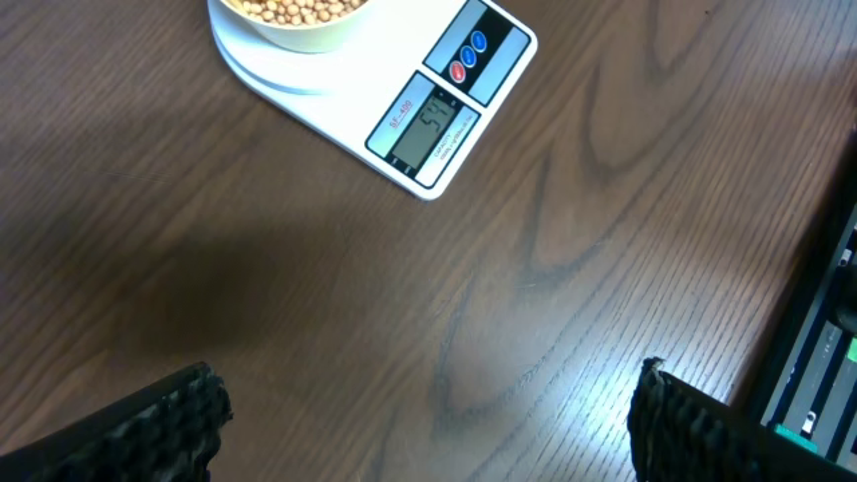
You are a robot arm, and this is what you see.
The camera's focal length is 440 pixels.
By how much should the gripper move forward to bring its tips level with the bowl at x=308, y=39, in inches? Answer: 8.1 inches in the pointing direction.
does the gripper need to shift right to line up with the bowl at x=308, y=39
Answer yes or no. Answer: No
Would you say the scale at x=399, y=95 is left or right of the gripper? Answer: Should be left.
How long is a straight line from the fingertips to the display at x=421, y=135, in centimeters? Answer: Around 23.1 centimeters, I'd say.
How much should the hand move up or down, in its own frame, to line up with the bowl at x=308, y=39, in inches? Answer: Move the gripper 2.6 inches up.
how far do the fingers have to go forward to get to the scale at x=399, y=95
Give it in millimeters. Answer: Looks like 244 millimeters.
